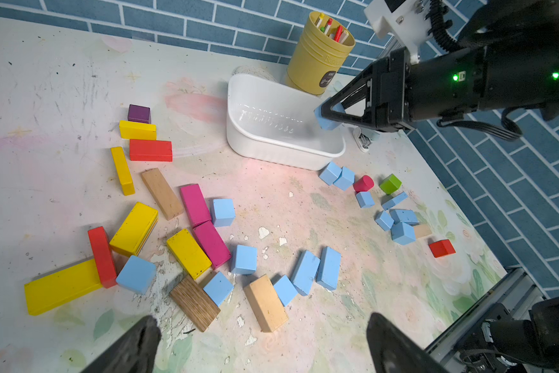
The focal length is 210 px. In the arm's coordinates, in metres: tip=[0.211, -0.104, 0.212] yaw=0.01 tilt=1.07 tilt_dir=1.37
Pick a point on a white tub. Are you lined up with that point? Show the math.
White tub: at (280, 148)
Where the gripper would land if lowered vertically: (202, 330)
Error right in the image ≈ 0.094 m
Error up in the image ≈ 0.258 m
Image right, in the arm's axes = (cos(yaw), sin(yaw)) = (cos(0.01), sin(0.01)) = (1.000, 0.010)
Image up, in the arm's axes = (-sin(yaw), cos(yaw)) = (-0.010, 1.000)
Move = error right × image right + error up × image up = 0.094 × (1.000, 0.010) + 0.258 × (-0.010, 1.000) = (0.091, 0.259) m
Goal = tip + move = (0.211, -0.104) + (0.091, 0.259) = (0.302, 0.155) m
Distance to move = √(0.091² + 0.259²) = 0.275 m
Lined up (within 0.02 m)? 0.275 ≥ 0.02, so no
